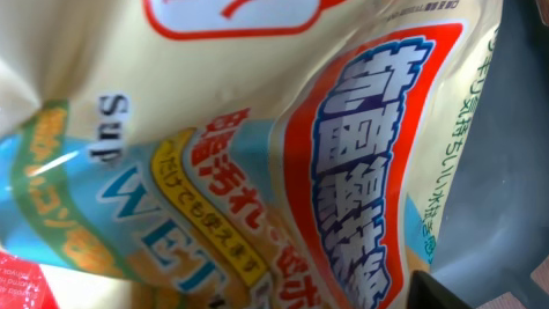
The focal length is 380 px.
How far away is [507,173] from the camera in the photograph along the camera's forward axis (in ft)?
0.508

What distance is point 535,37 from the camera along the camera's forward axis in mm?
125

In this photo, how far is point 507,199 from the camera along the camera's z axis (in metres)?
0.159

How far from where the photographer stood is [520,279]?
15.8 centimetres

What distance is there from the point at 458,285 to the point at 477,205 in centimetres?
3.9

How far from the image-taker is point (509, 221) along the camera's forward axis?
16.2 centimetres

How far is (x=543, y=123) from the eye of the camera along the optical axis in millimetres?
141

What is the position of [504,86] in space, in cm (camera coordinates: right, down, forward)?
(8.8, -2.6, 13.9)

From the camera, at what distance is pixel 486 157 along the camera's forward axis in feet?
0.501

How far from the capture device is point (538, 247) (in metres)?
0.157

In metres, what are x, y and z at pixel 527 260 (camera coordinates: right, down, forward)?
(0.111, 0.047, 0.158)

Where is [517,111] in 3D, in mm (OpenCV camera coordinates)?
(95, -17, 143)

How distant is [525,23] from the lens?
0.125m
